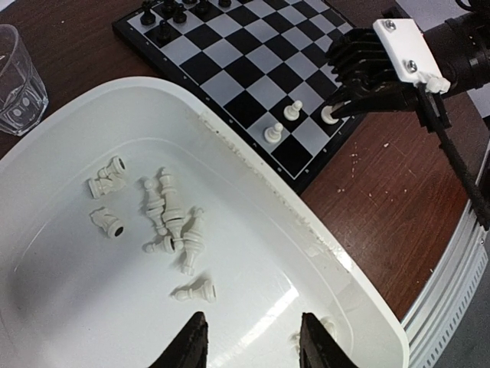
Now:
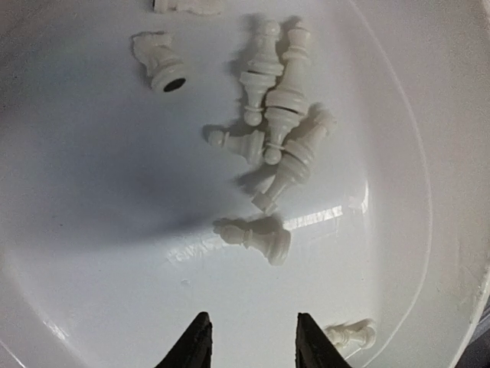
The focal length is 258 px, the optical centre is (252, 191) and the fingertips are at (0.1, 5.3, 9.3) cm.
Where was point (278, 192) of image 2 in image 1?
[191, 261]
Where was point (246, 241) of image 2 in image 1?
[190, 296]
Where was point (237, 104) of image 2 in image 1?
[153, 228]
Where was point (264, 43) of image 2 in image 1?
[149, 193]
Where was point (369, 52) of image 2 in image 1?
[206, 171]
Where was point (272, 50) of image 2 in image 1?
[154, 194]
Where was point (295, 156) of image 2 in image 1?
[189, 239]
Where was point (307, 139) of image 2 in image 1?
[193, 228]
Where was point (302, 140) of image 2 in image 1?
[190, 230]
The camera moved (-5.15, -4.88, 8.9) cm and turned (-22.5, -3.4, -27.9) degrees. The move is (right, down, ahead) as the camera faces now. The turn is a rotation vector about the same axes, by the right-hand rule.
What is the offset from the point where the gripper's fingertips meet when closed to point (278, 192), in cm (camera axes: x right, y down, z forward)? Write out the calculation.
Match in image 1: (191, 261)
Lens distortion: too large to triangulate
Depth ≈ 11.8 cm
Right of the camera = (x − centre x) × depth / focal length = (278 − 252) × 11.8 / 258 = 1.2 cm
Down from the camera = (y − centre y) × depth / focal length = (192 − 191) × 11.8 / 258 = 0.0 cm
Offset = (right, down, depth) − fingertips = (1.2, 0.0, 11.8) − (0.1, 5.3, 9.3) = (1.1, -5.3, 2.5) cm
Between the fingers? no
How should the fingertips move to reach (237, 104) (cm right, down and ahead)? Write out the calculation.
Match in image 1: (153, 228)
Lens distortion: too large to triangulate
Depth ≈ 11.3 cm
Right of the camera ≈ -0.7 cm
Down from the camera ≈ -4.0 cm
Offset = (right, down, depth) − fingertips = (-0.7, -4.0, 11.3) − (0.1, 5.3, 9.3) = (-0.8, -9.3, 2.0) cm
Between the fingers? no
